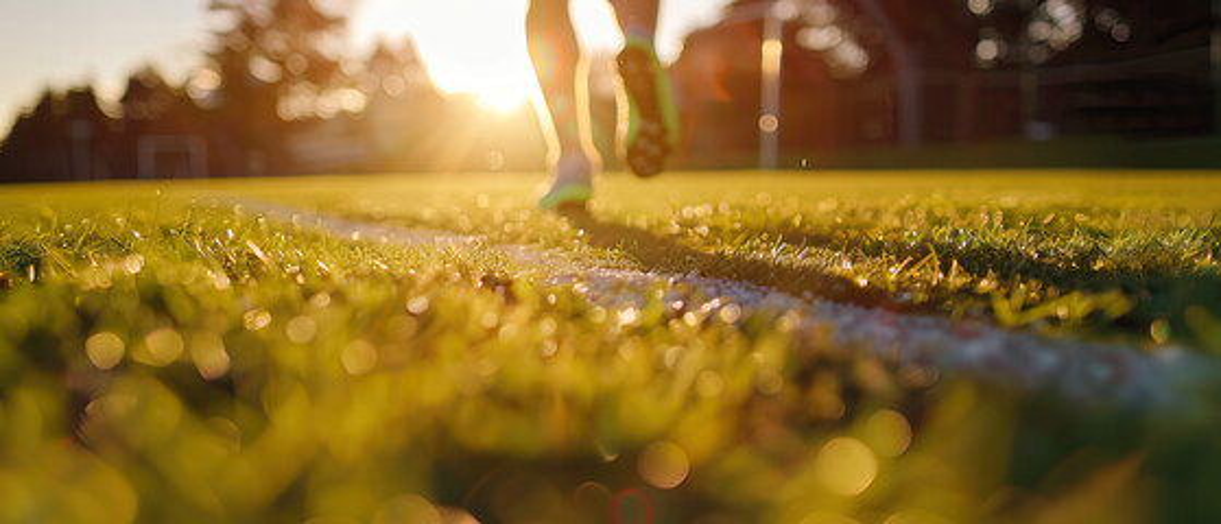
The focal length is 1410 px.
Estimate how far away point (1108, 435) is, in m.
1.164
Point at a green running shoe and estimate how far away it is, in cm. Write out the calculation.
Position in the image: (645, 110)
Edges: (638, 38), (652, 175)
Size in pixels = √((652 − 638)² + (175 − 38)²) = 138 px
Physical size ≈ 27.0 cm
Depth = focal length × physical size / size in pixels = 1410 × 27.0 / 138 = 275.9 cm
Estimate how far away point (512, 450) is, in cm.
116.9
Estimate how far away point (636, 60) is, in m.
2.720
